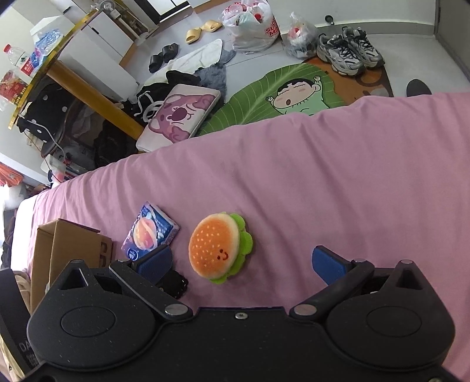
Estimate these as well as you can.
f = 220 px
Query: Next, the distance between the pink cushion at (179,115) and the box at (73,247).
a. 10.7 cm
b. 77.2 cm
c. 39.9 cm
d. 20.6 cm
Result: b.
Query: I want the one farther from the camera, the green leaf mat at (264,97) or the box.
a. the box
b. the green leaf mat
Result: b.
Query: What's the 3D distance the plush burger at (217,247) to the green leaf mat?
a. 22.7 cm
b. 80.8 cm
c. 152.3 cm
d. 42.9 cm
Result: b.
Query: Is the plush burger small enough across to fit a 10 cm opening?
a. Yes
b. No
Result: a.
